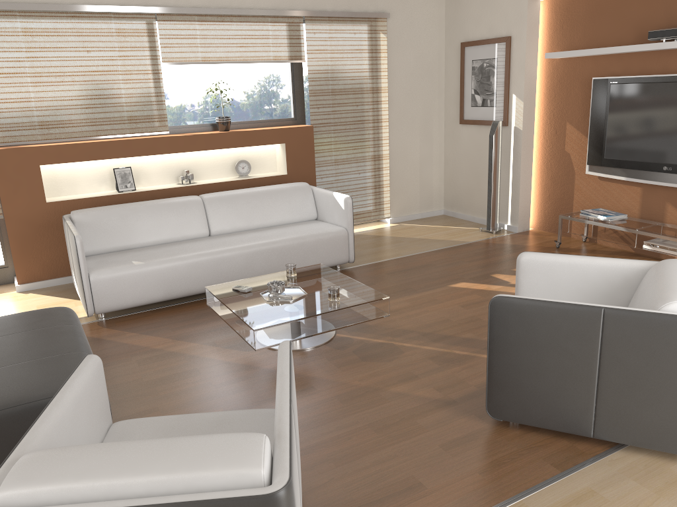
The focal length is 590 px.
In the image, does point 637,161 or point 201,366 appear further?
point 637,161

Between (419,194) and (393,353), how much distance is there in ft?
12.4

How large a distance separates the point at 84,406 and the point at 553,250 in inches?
181

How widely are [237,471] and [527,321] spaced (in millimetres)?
1561

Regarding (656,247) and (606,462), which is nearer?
(606,462)

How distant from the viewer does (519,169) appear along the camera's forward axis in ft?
19.9

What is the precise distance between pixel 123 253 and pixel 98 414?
2.76 meters

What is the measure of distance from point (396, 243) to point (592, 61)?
250 cm

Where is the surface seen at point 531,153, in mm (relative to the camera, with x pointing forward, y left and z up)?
(6093, -2010, 1041)

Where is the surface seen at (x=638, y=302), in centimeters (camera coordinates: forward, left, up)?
(268, -137, -23)

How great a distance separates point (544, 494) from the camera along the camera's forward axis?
2291 millimetres

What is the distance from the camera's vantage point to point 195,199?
5068mm

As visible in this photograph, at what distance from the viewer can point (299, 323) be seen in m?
3.36

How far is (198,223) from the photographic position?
5023mm

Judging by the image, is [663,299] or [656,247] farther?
[656,247]

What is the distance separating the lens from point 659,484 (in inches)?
91.1

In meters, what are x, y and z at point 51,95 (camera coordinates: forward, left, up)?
(4.88, 2.39, 1.32)

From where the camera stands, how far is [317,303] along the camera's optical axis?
3.58 metres

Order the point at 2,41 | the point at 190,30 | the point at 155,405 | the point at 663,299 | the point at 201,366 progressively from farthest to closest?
the point at 190,30 > the point at 2,41 > the point at 201,366 > the point at 155,405 > the point at 663,299

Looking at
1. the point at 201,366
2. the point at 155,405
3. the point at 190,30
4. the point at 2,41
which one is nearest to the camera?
the point at 155,405

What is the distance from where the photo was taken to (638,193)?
5.23m

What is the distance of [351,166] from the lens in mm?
6454

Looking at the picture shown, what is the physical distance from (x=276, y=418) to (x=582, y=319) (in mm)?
1410
